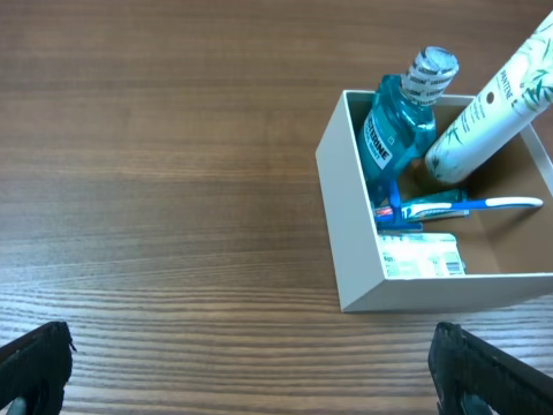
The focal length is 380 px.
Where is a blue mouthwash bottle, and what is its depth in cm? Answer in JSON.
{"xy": [396, 136], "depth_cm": 31.2}
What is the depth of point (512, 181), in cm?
37.5
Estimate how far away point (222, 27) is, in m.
0.530
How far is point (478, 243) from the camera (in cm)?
40.6
